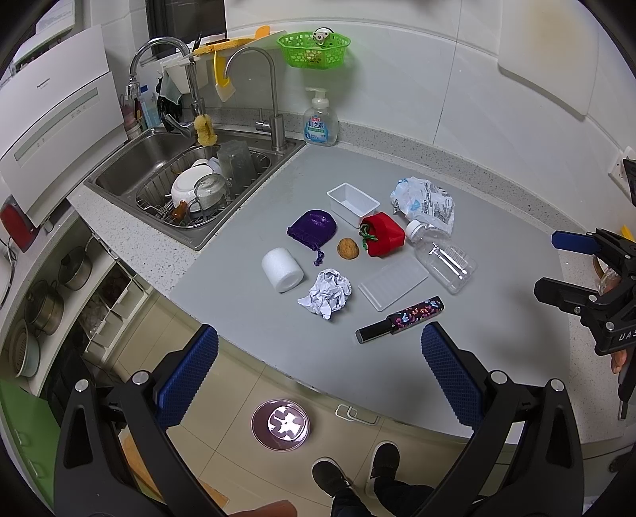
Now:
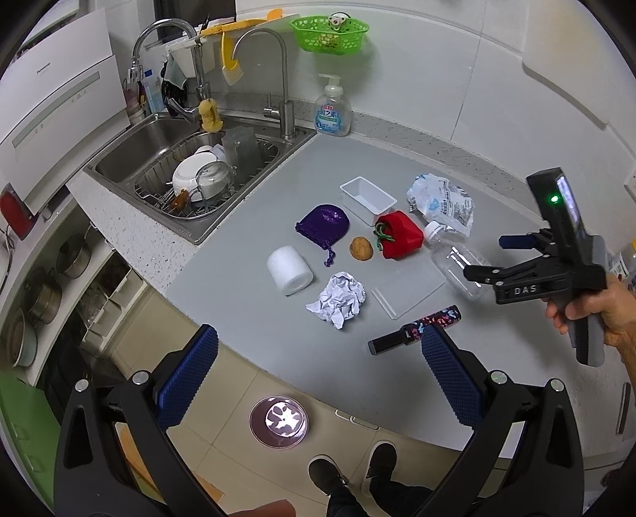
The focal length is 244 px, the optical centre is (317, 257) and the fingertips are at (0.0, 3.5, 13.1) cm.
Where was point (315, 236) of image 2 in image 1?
[306, 239]
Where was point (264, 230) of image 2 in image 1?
[259, 236]
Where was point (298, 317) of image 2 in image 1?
[290, 311]
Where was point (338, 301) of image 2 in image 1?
[326, 294]
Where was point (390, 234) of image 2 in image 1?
[374, 234]
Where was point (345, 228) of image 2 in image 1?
[332, 230]
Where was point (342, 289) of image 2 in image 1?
[329, 283]
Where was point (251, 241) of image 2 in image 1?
[247, 246]
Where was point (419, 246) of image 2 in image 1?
[401, 244]
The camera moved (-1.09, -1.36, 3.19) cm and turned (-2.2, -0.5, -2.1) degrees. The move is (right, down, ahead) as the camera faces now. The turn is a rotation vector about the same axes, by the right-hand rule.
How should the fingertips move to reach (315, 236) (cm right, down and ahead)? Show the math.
Same point in image 1: (306, 239)
Lens distortion: small
With the camera's turn undone = (306, 239) rotated by (2.2, 0.5, 2.1) degrees = (309, 229)
Shift in y = 229 - 236 = -7 px, too small to triangulate
Depth by eye: about 34.4 cm
Right of the camera: about -0.2 cm
Down from the camera: about -3.1 cm
From the fingertips = (right, down, depth) - fingertips = (-0.2, -3.1, 34.4) - (0.0, 3.5, 13.1) = (-0.2, -6.6, 21.3) cm
Between the fingers? no
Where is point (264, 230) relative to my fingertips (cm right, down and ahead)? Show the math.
Same point in image 1: (259, 236)
Lens distortion: small
With the camera's turn undone = (259, 236) rotated by (2.2, 0.5, 2.1) degrees = (262, 224)
Shift in y = 224 - 230 = -6 px, too small to triangulate
Depth by eye: about 36.3 cm
Right of the camera = (x - centre x) * depth / focal length = (264 - 317) * 36.3 / 244 = -7.9 cm
Down from the camera = (y - centre y) * depth / focal length = (230 - 257) * 36.3 / 244 = -4.0 cm
From the fingertips = (right, down, depth) - fingertips = (-7.9, -4.0, 36.3) - (0.0, 3.5, 13.1) = (-7.9, -7.5, 23.2) cm
Between the fingers? no
